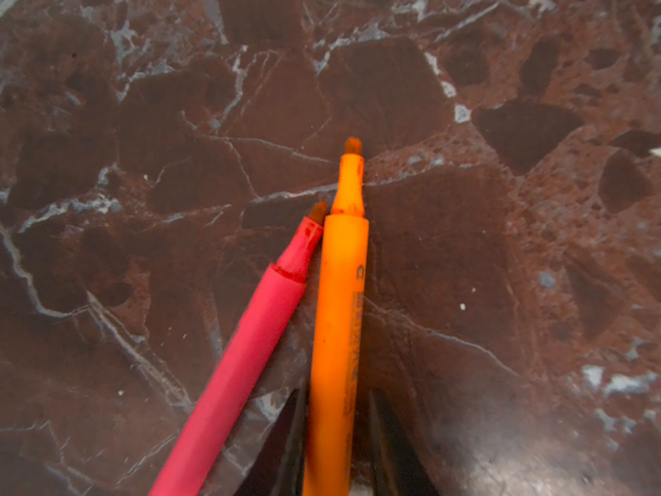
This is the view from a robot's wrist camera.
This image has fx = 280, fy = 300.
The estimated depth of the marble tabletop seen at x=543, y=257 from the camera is 9 cm.
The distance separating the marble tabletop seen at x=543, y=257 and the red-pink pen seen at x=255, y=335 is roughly 10 cm.
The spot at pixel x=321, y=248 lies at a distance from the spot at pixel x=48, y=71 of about 15 cm.
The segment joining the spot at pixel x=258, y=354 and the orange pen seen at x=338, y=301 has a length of 3 cm.
